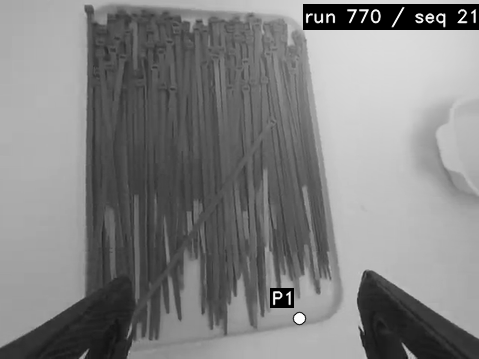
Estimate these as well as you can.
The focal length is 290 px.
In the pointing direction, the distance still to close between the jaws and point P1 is 14.8 cm.
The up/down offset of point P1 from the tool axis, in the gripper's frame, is 19.9 cm down.
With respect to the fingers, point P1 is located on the right.
